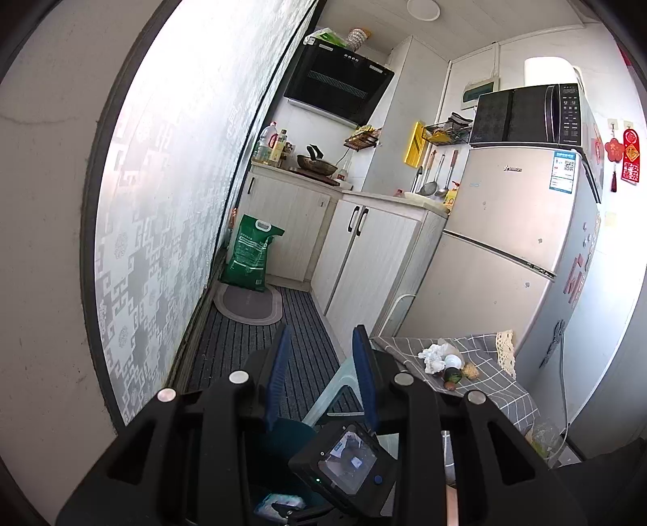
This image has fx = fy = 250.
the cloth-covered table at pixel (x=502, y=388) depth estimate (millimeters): 320
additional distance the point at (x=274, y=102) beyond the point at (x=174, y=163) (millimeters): 1346
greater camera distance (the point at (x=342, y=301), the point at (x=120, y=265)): point at (x=342, y=301)
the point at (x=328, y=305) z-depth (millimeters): 1255
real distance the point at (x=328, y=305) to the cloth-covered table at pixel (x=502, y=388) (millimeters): 979
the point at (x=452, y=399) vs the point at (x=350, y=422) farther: point at (x=350, y=422)
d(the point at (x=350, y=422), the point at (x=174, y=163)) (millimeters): 379
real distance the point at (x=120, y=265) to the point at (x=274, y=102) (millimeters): 1932
